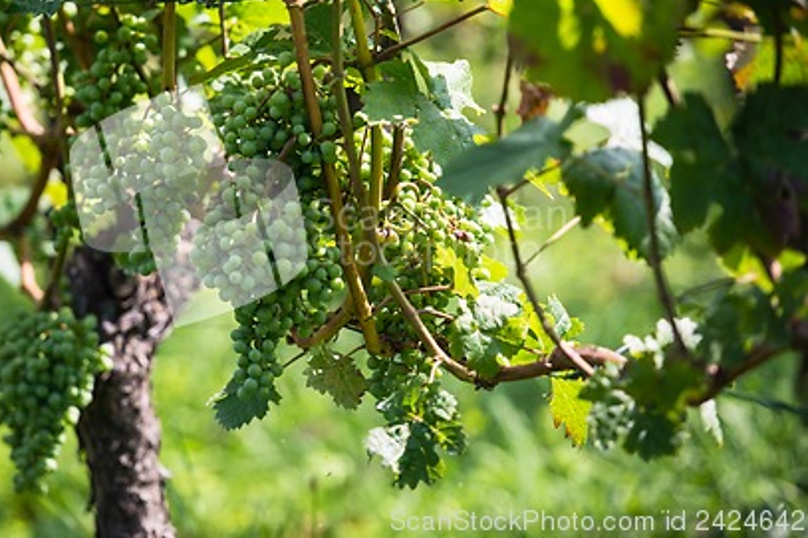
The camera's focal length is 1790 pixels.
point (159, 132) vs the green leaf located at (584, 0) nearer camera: The green leaf located at (584, 0)
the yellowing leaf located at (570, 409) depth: 1.49 m
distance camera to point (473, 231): 1.44 m
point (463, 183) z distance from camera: 1.22 m
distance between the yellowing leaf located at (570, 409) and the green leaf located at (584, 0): 0.46 m
